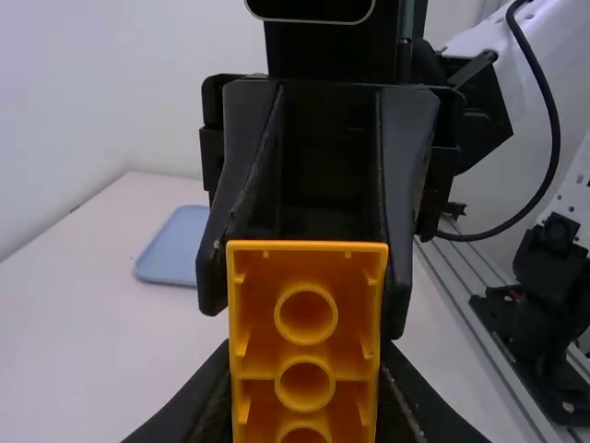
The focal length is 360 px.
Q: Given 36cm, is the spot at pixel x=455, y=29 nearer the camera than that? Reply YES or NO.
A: NO.
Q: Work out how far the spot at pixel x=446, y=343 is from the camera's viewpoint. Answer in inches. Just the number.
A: 19.5
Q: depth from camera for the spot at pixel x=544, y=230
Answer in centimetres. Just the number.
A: 37.7
